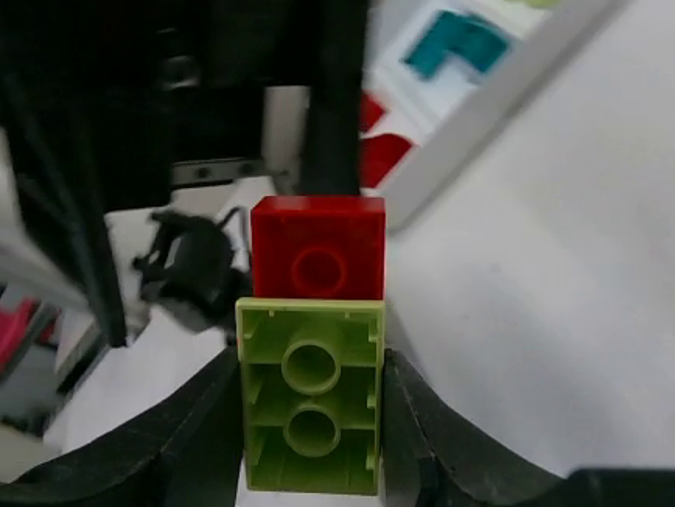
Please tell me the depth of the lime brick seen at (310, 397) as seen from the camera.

13.6 centimeters

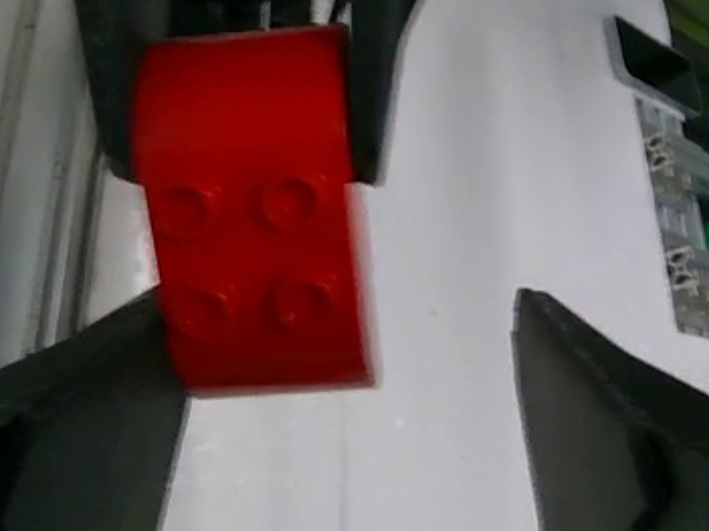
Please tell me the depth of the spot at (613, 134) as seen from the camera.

72.2 centimeters

